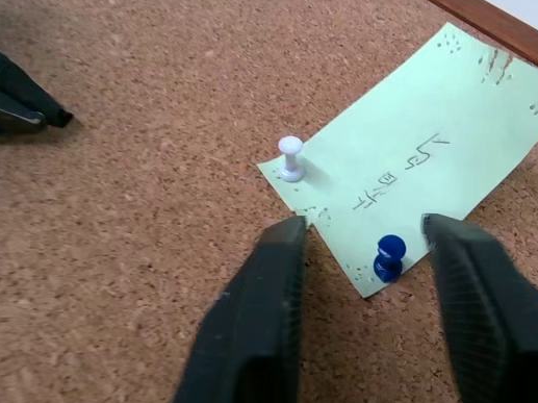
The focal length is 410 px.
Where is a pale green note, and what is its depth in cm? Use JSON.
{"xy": [435, 136], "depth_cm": 12.2}
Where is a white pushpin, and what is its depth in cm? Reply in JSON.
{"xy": [291, 171], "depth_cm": 12.0}
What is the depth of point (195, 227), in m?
0.110
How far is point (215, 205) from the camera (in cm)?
11.5
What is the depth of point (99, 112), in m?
0.130
